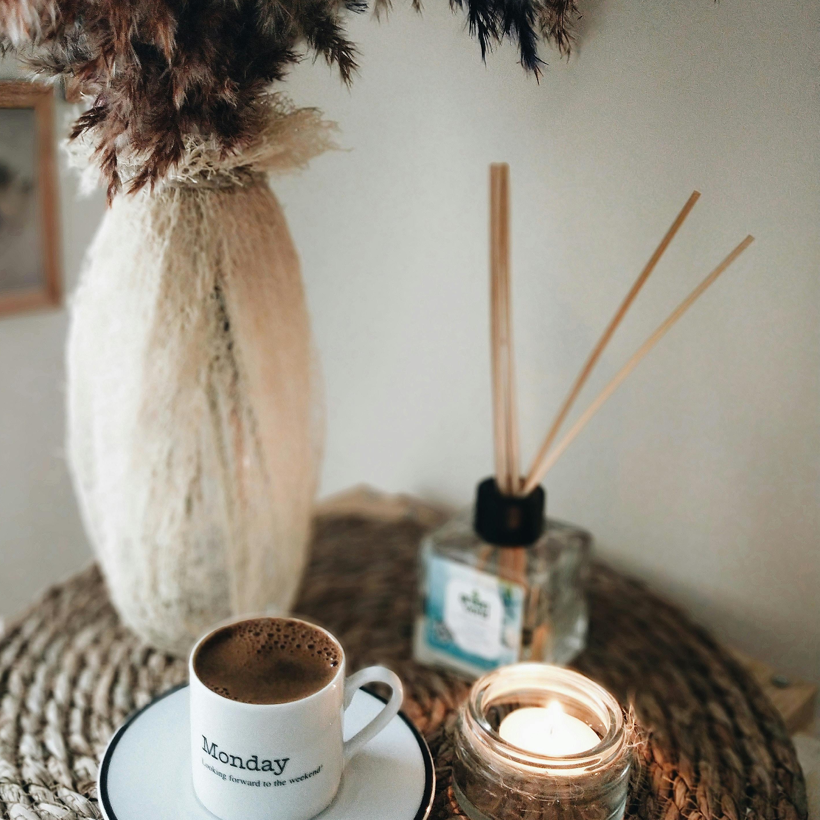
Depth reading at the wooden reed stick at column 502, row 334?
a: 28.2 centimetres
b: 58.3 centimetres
b

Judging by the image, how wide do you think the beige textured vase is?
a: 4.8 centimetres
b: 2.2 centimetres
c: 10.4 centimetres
c

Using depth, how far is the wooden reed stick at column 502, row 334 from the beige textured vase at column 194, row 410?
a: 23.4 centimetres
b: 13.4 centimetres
b

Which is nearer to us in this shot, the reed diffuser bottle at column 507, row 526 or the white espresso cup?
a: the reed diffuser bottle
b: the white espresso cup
b

